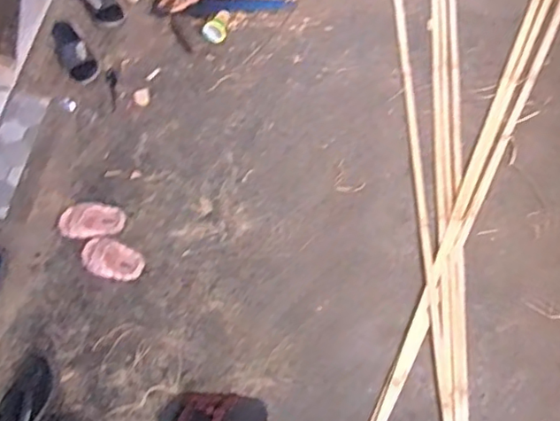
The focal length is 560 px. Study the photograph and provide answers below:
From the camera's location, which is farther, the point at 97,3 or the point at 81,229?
the point at 97,3

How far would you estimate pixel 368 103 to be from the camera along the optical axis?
1755mm

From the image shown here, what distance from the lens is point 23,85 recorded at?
193.7cm

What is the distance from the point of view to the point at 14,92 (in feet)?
6.303

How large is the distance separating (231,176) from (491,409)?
3.202ft

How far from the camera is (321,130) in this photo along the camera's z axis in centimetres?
176.1

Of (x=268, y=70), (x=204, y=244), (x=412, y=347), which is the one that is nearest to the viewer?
(x=412, y=347)

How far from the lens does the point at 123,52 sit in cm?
198.4

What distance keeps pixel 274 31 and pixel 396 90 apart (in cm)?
48.3

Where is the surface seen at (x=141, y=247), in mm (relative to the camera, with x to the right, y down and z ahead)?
(-390, 104, 1695)

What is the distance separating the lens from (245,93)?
73.54 inches

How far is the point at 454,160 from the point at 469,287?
1.240 feet

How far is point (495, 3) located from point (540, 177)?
660mm

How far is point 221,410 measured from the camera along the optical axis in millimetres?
1457

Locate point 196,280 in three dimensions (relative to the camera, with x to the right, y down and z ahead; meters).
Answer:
(-0.227, 0.194, 1.645)

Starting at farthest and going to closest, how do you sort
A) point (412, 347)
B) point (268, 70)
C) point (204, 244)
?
point (268, 70) → point (204, 244) → point (412, 347)

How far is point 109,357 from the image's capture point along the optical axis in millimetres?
1592

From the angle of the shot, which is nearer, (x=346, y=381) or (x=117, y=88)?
(x=346, y=381)

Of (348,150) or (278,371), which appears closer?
(278,371)

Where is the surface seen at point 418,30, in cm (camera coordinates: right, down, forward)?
(46.6, -60.8, 184.0)

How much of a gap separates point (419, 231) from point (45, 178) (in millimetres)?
1141

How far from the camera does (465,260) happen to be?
1.530 metres

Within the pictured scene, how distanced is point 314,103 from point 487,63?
22.65 inches
